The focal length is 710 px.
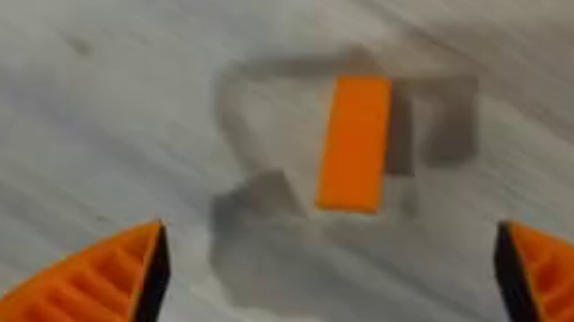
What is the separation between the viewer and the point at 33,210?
12.98 inches

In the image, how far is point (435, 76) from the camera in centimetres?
29.8

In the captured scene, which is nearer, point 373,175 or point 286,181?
point 373,175

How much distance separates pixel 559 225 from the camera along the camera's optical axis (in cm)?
29.9

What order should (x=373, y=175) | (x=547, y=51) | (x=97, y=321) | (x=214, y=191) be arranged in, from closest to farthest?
1. (x=97, y=321)
2. (x=373, y=175)
3. (x=547, y=51)
4. (x=214, y=191)

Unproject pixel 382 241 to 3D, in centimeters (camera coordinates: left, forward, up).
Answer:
(-4.3, 31.1, -3.6)

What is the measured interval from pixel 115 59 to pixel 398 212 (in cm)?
14.0

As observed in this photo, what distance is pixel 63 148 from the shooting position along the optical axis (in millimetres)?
324

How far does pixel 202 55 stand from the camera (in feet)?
1.015

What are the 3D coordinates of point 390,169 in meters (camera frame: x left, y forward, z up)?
(-0.045, 0.306, -0.004)

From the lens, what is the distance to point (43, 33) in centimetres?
31.7

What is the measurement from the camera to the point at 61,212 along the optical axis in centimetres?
32.8

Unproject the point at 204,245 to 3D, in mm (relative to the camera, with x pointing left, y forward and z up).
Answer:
(37, 322, -38)

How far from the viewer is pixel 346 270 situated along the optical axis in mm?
315

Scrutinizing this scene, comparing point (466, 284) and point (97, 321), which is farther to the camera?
point (466, 284)

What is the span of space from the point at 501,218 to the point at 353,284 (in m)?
0.071

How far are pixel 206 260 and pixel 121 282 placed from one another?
0.460 ft

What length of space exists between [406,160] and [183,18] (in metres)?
0.112

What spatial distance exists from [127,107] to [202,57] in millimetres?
41

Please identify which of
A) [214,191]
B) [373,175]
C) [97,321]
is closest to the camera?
[97,321]

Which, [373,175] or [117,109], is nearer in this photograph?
[373,175]

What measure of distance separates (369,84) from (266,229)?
0.302ft

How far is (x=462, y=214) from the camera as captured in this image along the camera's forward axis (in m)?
0.304
